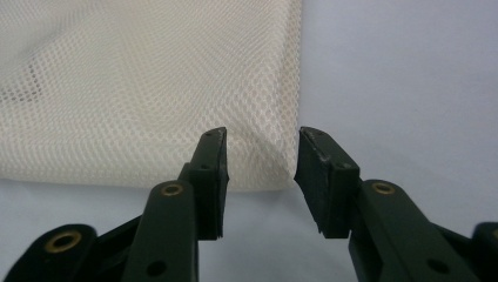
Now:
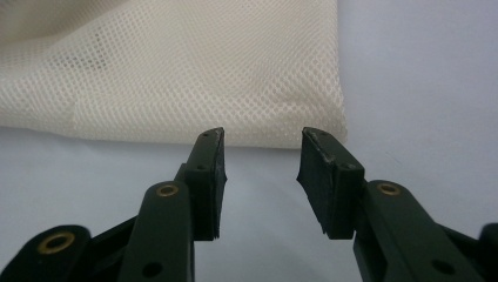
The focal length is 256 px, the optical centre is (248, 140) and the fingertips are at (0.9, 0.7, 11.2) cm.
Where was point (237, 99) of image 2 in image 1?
[168, 134]
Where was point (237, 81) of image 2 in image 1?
[170, 113]
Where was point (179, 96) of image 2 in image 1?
[103, 133]
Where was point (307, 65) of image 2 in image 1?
[241, 92]
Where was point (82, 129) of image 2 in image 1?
[5, 171]
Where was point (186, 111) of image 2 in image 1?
[109, 149]
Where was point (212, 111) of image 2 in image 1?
[137, 149]
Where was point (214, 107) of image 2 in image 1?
[140, 144]
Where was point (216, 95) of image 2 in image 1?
[145, 130]
